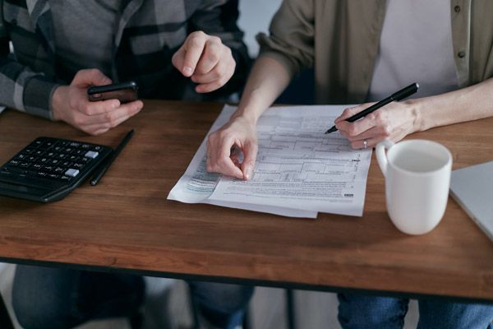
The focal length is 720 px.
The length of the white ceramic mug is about 0.110 metres.
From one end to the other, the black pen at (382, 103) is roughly 0.141 metres.
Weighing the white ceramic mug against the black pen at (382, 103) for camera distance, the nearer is the white ceramic mug.
